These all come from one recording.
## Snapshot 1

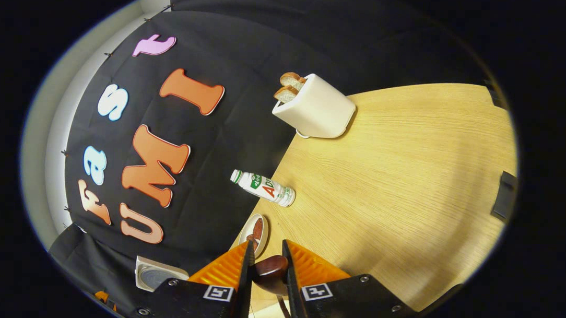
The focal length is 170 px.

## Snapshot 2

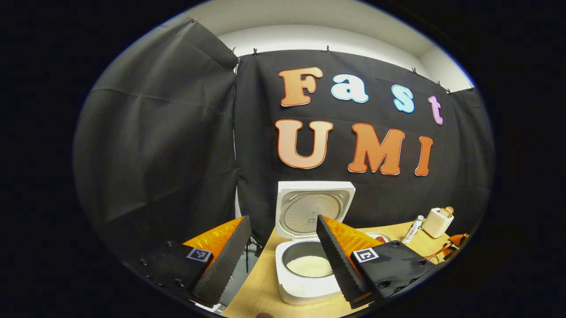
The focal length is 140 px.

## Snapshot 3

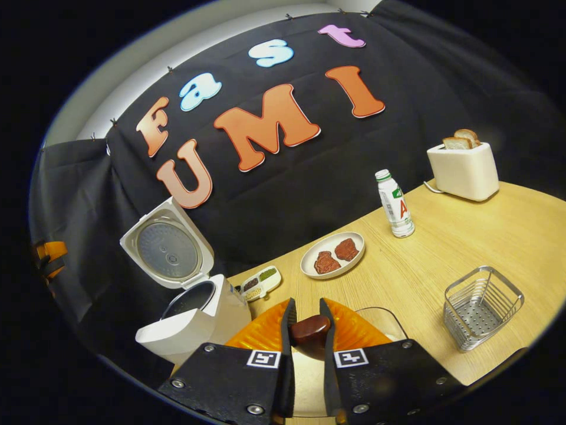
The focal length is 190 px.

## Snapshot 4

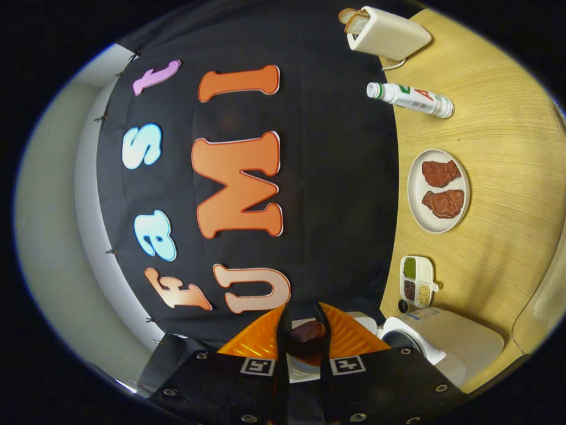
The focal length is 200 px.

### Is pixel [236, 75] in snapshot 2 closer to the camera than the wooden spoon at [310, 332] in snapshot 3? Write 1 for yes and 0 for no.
0

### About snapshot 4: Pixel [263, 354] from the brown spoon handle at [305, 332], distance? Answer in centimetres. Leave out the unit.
3.2

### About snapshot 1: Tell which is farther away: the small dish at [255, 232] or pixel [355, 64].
pixel [355, 64]

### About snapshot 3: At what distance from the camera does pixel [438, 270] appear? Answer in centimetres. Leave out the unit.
23.0

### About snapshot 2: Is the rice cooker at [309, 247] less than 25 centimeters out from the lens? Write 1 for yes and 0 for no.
0

